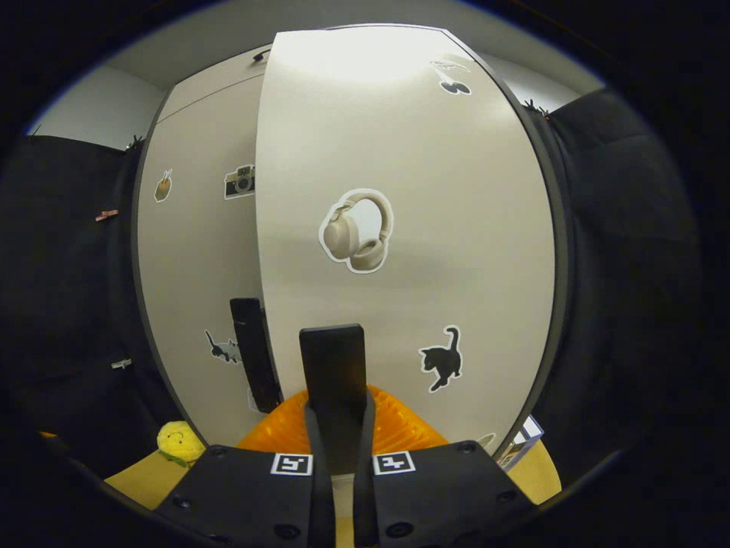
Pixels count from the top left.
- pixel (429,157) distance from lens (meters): 0.13
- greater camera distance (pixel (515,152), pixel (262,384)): pixel (262,384)
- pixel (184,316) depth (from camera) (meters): 0.24
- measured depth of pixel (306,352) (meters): 0.11
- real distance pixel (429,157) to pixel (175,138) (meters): 0.34
